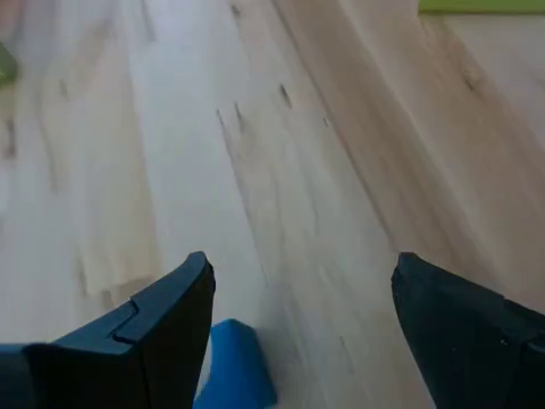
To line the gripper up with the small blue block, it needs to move 1.9 centimeters to the left.
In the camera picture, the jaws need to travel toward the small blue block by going down.
